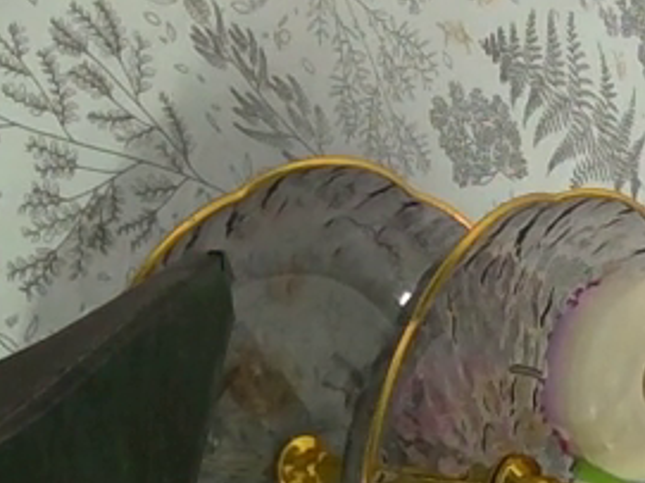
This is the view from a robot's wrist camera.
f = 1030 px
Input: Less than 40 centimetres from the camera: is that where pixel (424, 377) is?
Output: yes
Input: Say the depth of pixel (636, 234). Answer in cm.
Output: 34.1 centimetres
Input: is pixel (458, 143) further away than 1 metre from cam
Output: no
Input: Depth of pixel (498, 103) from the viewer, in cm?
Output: 52.1 centimetres
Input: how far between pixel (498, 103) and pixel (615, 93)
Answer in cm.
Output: 11.1 centimetres
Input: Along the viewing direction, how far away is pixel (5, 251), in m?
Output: 0.351 metres
